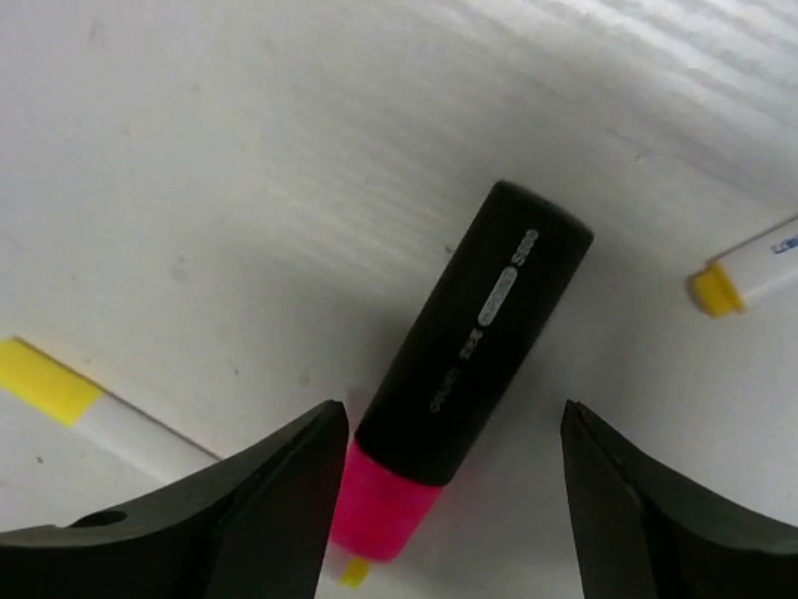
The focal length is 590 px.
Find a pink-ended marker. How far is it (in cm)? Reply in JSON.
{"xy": [496, 295], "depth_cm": 12.8}
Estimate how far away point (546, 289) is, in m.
0.128
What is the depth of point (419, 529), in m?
0.174
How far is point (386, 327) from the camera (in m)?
0.148
